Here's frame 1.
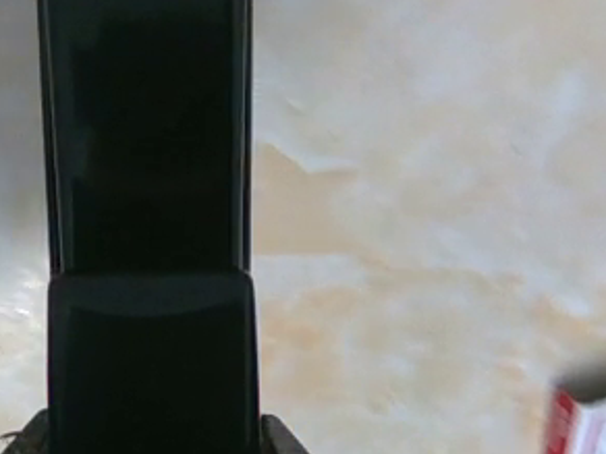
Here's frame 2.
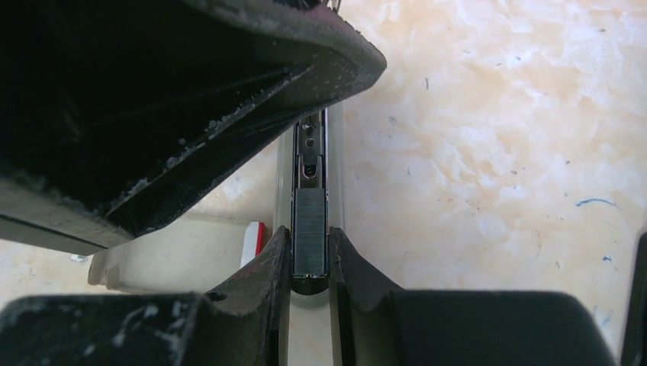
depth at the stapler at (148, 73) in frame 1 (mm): 107
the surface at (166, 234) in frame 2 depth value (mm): 166
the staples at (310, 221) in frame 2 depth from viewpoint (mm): 128
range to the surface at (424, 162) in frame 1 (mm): 246
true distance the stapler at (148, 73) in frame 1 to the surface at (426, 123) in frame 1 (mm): 143
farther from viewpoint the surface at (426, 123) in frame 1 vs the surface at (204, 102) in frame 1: surface at (426, 123) in frame 1
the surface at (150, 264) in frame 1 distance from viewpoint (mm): 110
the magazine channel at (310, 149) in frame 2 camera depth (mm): 134
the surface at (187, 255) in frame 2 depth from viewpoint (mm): 162
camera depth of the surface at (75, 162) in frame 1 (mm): 107
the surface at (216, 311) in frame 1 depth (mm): 108
